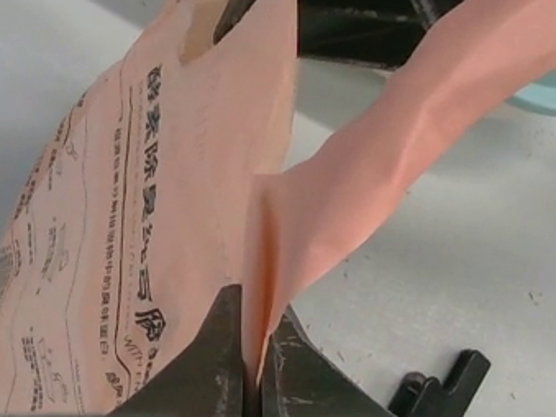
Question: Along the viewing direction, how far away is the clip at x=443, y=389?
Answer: 403 mm.

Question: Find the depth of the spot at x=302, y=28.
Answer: 197 mm.

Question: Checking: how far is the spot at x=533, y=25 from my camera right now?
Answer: 95 mm.

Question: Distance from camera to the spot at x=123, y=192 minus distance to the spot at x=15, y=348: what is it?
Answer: -62 mm.

